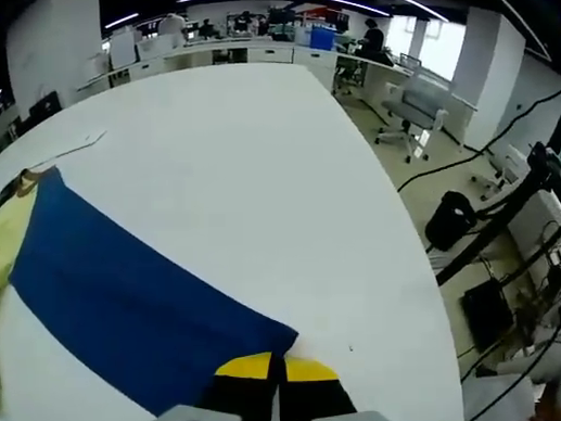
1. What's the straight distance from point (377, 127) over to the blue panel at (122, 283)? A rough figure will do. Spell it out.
two thousand six hundred eighty-four millimetres
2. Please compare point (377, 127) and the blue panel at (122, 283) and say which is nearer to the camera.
the blue panel at (122, 283)
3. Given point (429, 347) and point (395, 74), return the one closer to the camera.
point (429, 347)
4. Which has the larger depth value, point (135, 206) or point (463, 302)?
point (463, 302)
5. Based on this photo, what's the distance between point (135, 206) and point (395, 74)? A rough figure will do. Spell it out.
two thousand eight hundred twelve millimetres
